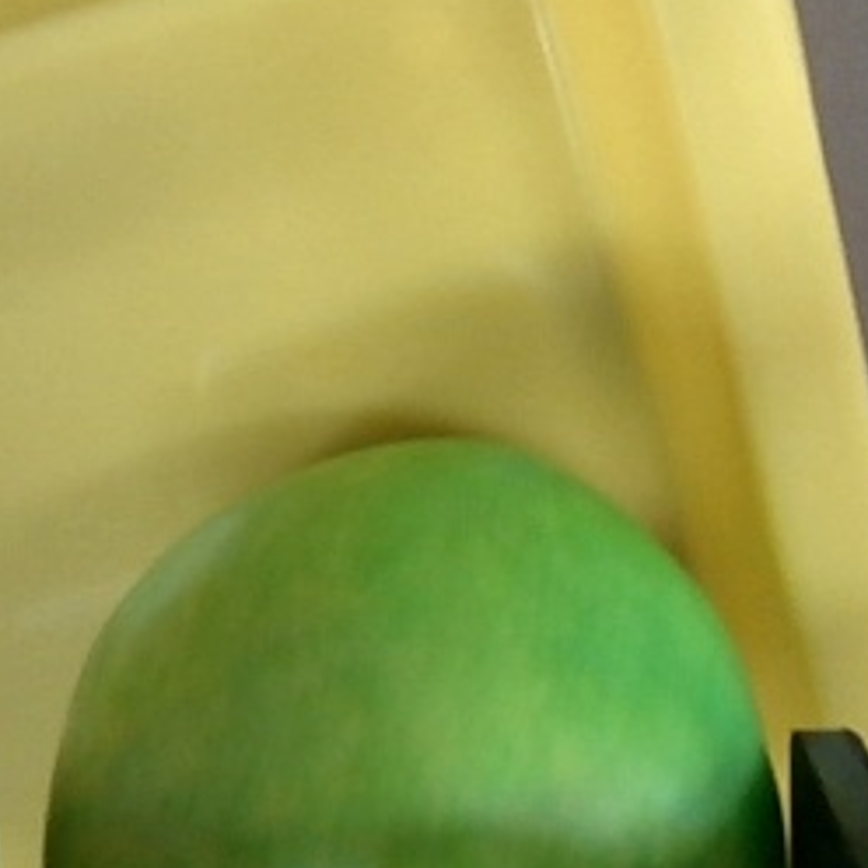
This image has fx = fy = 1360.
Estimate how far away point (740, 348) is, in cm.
14.9
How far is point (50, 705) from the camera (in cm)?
19.8
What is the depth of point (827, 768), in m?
0.137
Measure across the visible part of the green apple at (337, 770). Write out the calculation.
Physical size ≈ 7.3 cm
Opposite edges: (57, 770), (768, 770)
Size in pixels = 768 - 57 = 711 px
